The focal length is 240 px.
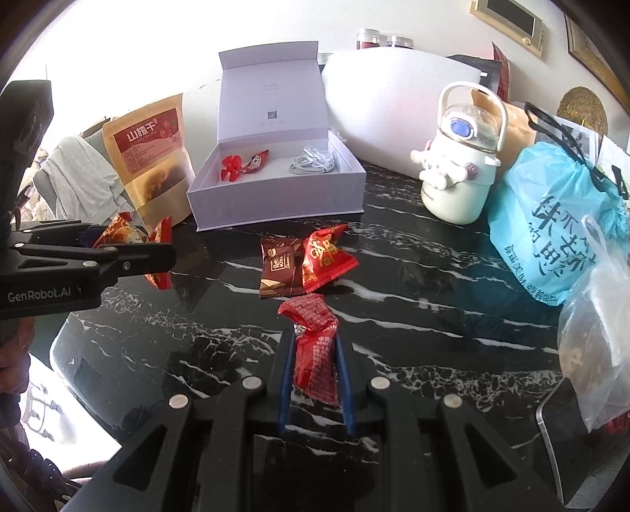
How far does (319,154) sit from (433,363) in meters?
0.357

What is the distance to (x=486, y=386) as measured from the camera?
0.491ft

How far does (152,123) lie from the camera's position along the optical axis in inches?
8.74

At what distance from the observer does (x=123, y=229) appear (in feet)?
0.393

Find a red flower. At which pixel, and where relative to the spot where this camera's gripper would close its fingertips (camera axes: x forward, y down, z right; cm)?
(230, 166), offset (24.3, -22.0, -14.4)

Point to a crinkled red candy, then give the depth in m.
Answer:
(315,355), 0.100 m

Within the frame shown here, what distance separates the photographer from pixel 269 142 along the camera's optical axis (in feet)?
1.373

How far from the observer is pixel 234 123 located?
396 millimetres

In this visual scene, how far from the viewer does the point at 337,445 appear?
0.437 ft

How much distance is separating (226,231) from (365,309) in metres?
0.196

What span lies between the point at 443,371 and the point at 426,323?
0.155 feet

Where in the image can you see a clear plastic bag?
[594, 338]

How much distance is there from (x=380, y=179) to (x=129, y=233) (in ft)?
1.231

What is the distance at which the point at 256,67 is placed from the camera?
39.3 cm

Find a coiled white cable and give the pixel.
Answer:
(311,162)

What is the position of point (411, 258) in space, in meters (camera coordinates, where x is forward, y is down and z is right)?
(0.252, -0.016, 0.108)

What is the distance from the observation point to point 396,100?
0.323 metres

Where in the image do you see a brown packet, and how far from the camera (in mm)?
[278,272], 228 mm

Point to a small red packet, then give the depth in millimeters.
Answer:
(256, 162), 416 millimeters

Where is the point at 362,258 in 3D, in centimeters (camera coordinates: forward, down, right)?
(25.3, -1.5, 5.2)

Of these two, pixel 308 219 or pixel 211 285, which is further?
pixel 308 219

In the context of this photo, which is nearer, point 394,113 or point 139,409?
point 139,409
